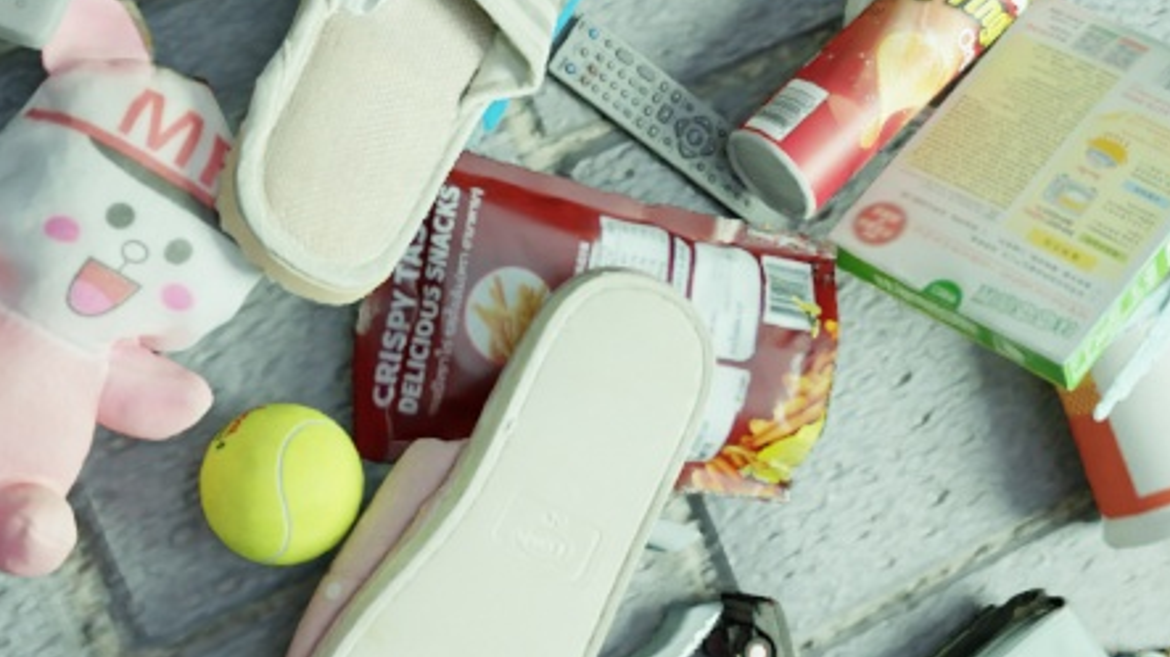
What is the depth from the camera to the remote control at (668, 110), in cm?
108.1
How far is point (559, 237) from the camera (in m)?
1.00
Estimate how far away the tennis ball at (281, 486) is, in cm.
97.8
